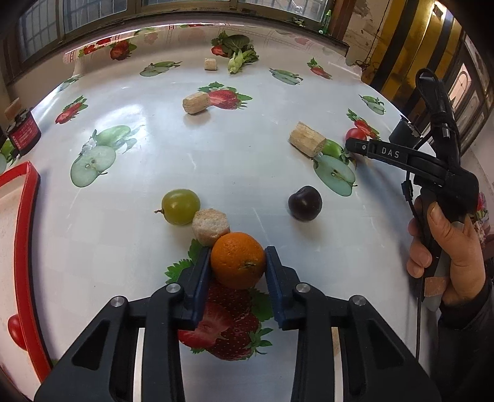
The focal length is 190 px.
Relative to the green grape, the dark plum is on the right in the image.
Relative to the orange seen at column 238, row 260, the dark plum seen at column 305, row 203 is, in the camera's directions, 5.1 centimetres to the right, 3.1 centimetres up and 3.7 centimetres forward.
